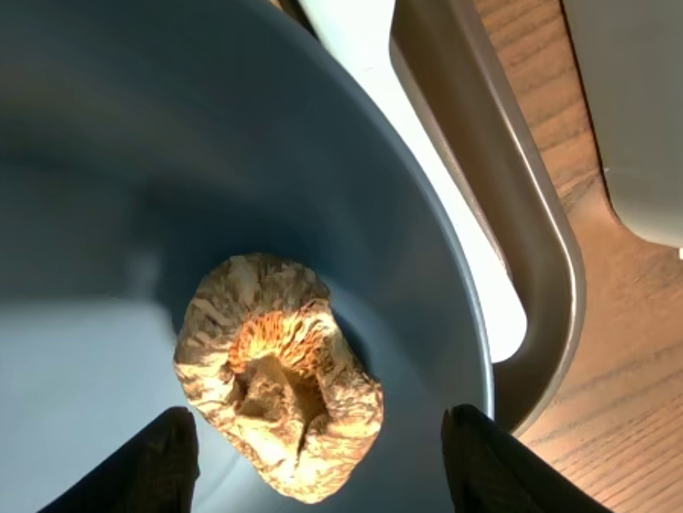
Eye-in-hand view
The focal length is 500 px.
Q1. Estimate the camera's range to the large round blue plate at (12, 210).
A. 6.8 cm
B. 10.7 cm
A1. B.

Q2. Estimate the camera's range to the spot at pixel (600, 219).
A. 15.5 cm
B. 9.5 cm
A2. A.

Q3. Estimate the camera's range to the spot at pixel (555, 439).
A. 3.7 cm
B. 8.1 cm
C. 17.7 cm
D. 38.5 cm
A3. C.

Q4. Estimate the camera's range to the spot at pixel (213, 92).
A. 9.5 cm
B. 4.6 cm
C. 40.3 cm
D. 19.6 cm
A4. A.

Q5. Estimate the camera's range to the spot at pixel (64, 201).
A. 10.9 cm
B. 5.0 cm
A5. A.

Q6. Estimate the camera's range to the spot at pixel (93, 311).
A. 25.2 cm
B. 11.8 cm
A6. B.

